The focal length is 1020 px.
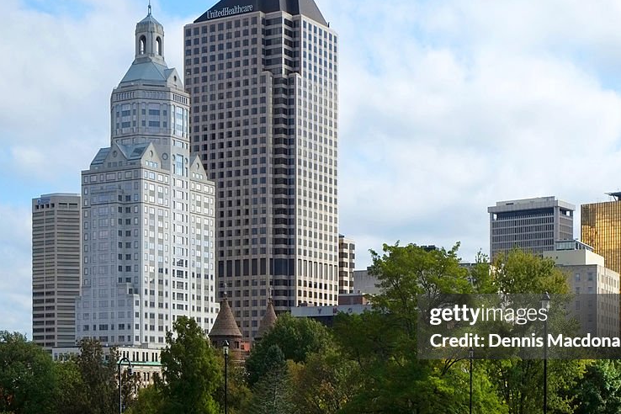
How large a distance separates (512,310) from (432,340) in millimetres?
11261

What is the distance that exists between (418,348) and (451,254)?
273 inches

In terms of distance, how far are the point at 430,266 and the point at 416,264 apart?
0.92m

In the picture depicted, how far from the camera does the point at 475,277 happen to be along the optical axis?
238 ft

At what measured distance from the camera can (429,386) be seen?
65770mm

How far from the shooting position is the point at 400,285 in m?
69.6

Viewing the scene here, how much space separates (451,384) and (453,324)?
4407mm

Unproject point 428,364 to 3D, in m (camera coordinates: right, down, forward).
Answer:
(7.88, 10.52, 67.30)

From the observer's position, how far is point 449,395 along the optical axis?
6598 centimetres

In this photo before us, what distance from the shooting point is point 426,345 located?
6752 centimetres

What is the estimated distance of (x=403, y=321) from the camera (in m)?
69.8

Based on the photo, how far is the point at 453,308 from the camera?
68096 millimetres

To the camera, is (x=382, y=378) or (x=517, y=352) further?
(x=517, y=352)

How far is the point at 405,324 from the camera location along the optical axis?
69698 millimetres

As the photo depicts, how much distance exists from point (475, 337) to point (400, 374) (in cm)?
787

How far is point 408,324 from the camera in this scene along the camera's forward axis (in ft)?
228

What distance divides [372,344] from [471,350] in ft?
22.7

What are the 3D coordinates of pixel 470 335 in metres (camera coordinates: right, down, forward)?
(11.27, 9.03, 71.01)

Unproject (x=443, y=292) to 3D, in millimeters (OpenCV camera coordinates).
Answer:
(8962, 5747, 67949)
